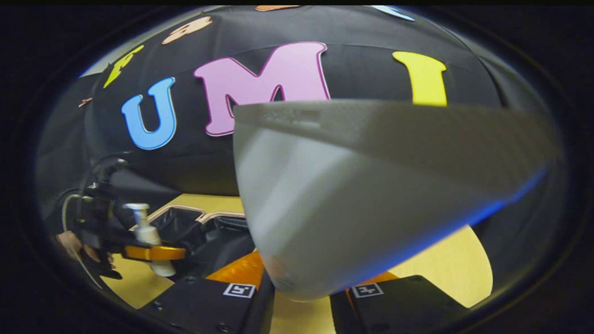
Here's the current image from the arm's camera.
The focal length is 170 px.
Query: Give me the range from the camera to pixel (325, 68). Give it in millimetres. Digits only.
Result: 333
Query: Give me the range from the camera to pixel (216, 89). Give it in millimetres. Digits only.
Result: 383
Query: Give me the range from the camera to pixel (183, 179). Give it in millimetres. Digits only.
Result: 596
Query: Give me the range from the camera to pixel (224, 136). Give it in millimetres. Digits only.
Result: 472
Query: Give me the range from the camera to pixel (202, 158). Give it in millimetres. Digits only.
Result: 529
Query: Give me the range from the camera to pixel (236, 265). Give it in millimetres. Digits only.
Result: 93
